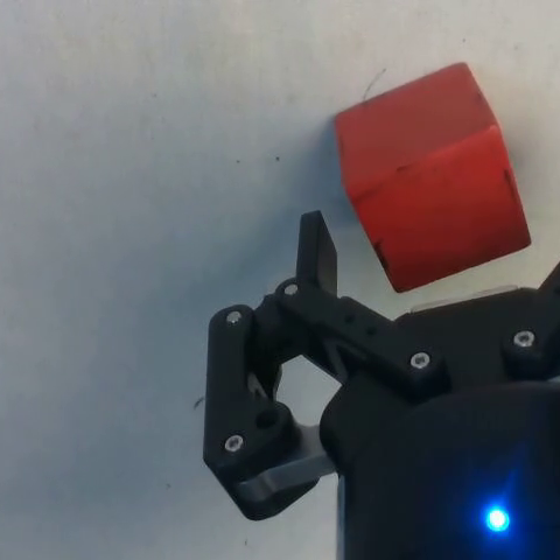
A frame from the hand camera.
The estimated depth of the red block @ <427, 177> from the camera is eight inches.
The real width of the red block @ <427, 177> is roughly two inches.
